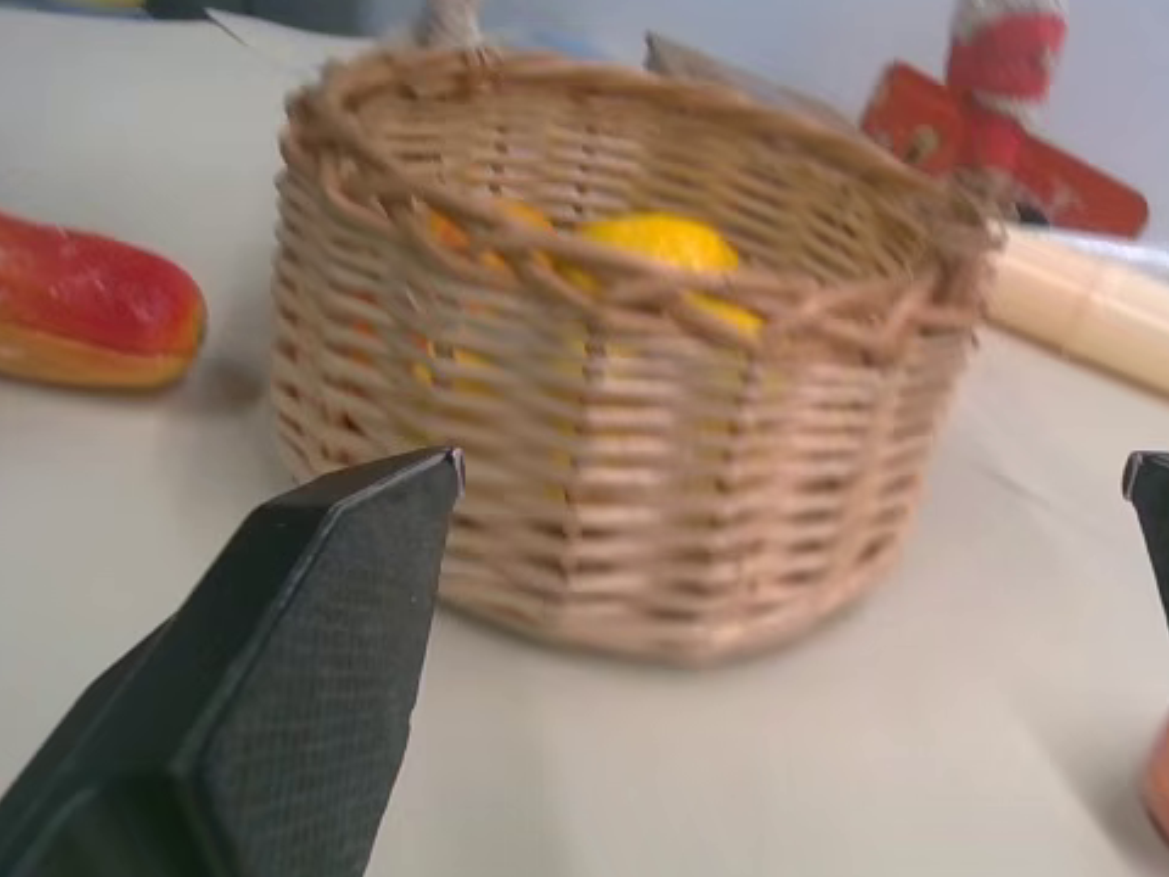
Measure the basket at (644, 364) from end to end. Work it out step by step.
Real size ≈ 17.3 cm
Edge pixels: (277, 308), (943, 411)
Size in pixels = √((943 - 277)² + (411 - 308)²) = 674 px
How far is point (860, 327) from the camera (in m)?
0.21
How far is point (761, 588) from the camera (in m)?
0.24
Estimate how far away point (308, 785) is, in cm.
6.5
